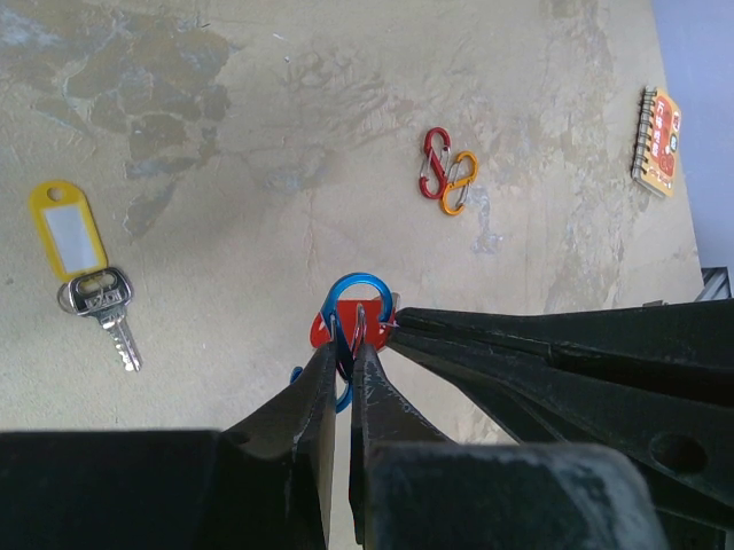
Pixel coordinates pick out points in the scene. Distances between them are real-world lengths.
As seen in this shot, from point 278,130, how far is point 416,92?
0.364 ft

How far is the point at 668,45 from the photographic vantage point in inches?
20.02

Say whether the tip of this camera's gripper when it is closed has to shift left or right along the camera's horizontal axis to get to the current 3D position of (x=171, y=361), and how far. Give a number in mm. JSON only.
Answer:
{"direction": "left", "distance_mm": 97}

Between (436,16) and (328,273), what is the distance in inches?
8.00

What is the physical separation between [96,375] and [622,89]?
525mm

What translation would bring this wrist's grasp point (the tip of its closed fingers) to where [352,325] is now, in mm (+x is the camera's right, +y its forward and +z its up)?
(1, 1, 9)

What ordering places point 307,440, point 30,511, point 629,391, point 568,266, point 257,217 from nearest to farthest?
1. point 30,511
2. point 307,440
3. point 629,391
4. point 257,217
5. point 568,266

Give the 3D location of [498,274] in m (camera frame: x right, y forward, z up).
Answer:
(0.104, 0.369, 0.004)

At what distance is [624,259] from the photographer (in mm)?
478

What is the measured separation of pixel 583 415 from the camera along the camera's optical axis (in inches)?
4.12

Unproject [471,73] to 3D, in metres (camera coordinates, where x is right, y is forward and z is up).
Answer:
(0.076, 0.341, 0.158)

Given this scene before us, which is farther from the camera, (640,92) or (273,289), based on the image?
(640,92)

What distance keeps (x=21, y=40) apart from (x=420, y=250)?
0.794 feet

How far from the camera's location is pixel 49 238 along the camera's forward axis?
0.20 meters

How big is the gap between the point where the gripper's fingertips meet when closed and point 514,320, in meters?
0.06

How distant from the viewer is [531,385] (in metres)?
0.11

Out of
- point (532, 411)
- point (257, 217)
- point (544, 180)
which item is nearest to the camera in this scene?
point (532, 411)

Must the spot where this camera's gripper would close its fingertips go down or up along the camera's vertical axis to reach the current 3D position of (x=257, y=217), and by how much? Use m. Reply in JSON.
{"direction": "up", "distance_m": 0.060}

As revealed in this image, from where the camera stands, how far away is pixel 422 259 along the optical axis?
32.3 cm

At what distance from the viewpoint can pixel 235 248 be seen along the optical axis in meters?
0.25

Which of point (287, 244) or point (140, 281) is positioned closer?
point (140, 281)

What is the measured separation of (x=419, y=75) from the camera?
1.027ft

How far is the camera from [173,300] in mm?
232

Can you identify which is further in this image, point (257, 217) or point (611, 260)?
point (611, 260)

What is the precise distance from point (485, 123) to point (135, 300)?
11.01 inches

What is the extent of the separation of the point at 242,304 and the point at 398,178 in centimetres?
13.6

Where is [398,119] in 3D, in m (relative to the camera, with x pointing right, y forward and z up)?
(0.018, 0.305, 0.109)
